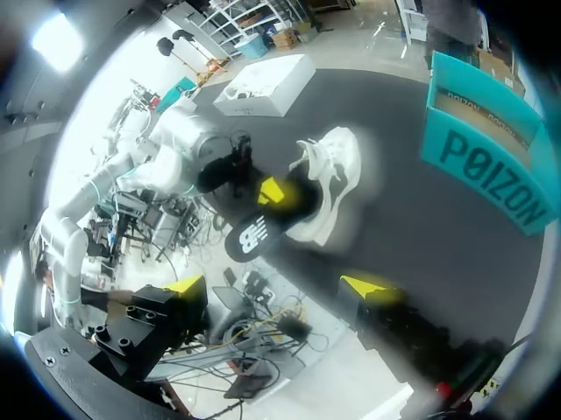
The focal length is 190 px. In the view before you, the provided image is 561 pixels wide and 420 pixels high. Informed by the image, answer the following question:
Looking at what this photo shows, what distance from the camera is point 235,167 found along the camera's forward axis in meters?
0.319

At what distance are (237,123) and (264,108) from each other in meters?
0.171

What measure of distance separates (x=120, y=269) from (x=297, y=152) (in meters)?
5.132

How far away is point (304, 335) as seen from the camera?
0.889 m

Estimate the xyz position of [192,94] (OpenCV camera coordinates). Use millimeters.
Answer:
(-725, -1043, 1284)

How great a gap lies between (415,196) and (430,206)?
0.139 ft

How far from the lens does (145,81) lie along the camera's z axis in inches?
101.98

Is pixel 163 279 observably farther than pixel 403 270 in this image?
Yes

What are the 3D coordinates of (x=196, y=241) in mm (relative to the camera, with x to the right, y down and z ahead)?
(-808, 310, 1803)

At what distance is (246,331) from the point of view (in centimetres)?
98.3

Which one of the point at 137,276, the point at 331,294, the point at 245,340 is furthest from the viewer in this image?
the point at 137,276

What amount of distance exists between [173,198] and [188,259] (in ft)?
2.844

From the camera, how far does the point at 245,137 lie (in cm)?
28.6

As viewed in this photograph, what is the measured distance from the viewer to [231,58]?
3604 millimetres

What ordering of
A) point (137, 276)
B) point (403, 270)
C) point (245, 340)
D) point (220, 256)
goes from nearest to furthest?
point (403, 270) → point (245, 340) → point (220, 256) → point (137, 276)

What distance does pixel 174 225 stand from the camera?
6.215 ft

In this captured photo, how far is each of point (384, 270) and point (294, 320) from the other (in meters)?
0.838

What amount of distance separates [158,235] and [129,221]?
6.267ft

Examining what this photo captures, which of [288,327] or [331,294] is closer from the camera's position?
[331,294]

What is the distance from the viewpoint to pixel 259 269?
1.191 metres

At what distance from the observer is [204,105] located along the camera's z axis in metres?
1.041

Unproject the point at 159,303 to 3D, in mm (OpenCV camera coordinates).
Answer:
(-57, 45, 71)
